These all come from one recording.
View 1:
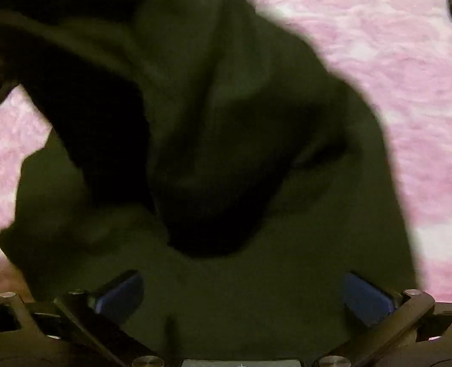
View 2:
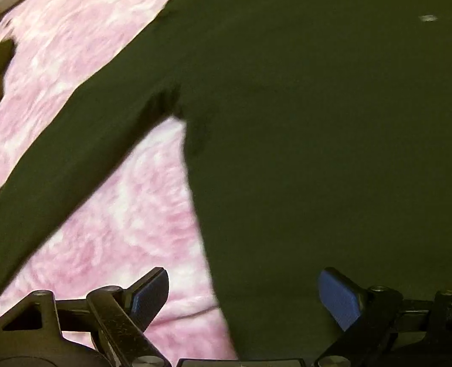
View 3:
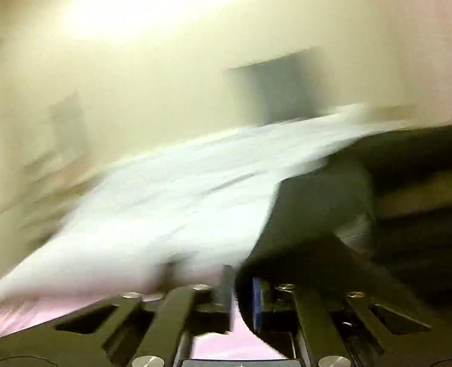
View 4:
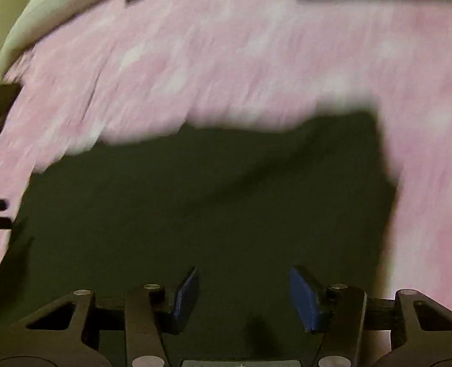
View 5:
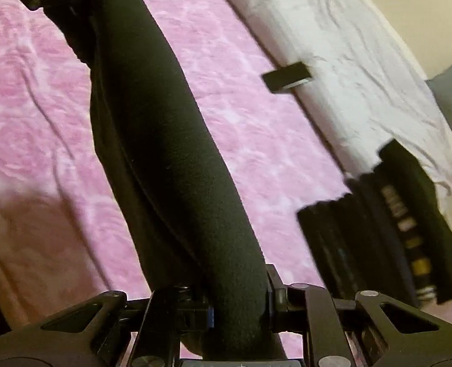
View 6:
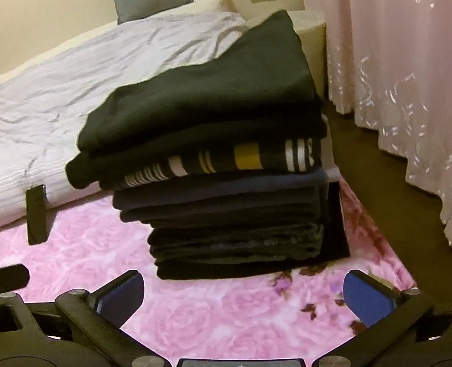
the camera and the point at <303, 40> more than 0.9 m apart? Yep
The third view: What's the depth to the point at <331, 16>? About 1.652 m from the camera.
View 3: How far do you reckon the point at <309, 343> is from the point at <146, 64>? Just about 1.962 m.
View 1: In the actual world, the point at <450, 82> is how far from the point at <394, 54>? Roughly 0.076 m.
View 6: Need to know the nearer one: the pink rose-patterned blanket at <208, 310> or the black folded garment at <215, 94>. I'd say the black folded garment.
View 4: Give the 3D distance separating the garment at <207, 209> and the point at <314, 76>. roughly 0.165 m
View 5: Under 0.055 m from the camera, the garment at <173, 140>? Nope
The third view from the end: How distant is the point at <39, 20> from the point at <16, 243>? That's roughly 0.754 m.
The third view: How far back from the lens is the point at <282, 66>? It's roughly 1.661 m from the lens.
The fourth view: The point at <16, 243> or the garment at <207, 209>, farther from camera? The more distant is the point at <16, 243>.
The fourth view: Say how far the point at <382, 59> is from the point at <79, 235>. I'd say 0.364 m.
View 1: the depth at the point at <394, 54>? Roughly 0.319 m from the viewpoint.
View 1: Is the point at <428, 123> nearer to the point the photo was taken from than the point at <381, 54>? Yep
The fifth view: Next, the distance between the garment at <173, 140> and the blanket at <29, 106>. 0.507 m
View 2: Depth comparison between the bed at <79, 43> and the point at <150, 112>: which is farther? The bed at <79, 43> is further away.
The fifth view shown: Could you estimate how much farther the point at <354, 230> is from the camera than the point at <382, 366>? Around 0.611 m, I think.
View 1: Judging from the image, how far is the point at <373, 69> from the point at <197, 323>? Just about 0.305 m.
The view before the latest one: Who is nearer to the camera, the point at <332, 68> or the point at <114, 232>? Closer: the point at <114, 232>
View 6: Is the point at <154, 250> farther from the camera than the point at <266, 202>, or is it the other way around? That's the point at <154, 250>.
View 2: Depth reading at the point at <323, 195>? Somewhere near 0.237 m.
